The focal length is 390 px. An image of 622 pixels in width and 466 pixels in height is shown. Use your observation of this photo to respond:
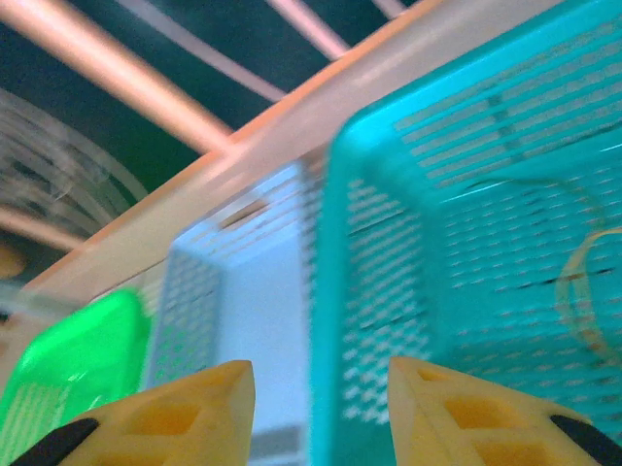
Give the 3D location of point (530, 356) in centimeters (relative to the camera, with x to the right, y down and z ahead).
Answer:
(14.0, 7.6, 24.3)

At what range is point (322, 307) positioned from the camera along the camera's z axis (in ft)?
0.772

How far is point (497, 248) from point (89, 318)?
49.6 centimetres

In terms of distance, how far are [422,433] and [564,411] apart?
0.080 ft

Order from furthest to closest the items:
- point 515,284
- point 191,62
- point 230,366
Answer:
point 191,62 → point 515,284 → point 230,366

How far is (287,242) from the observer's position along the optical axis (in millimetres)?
445

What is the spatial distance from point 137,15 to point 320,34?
0.480 feet

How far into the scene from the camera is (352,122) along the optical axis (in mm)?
289

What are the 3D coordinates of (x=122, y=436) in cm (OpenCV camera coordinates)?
(-3.0, 3.2, 6.0)

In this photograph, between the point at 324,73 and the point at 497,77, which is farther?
the point at 324,73

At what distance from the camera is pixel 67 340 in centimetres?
56.0

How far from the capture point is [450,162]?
301mm

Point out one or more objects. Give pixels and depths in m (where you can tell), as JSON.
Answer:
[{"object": "teal basket", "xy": [389, 243], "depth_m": 0.287}, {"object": "thin tan cord", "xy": [583, 291]}]

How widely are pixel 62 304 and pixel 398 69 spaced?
31.29 inches

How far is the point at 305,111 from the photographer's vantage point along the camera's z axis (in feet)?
1.250

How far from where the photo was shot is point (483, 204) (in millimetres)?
306

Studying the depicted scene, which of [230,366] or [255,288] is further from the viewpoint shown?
[255,288]

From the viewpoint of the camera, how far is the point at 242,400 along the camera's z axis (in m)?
0.081
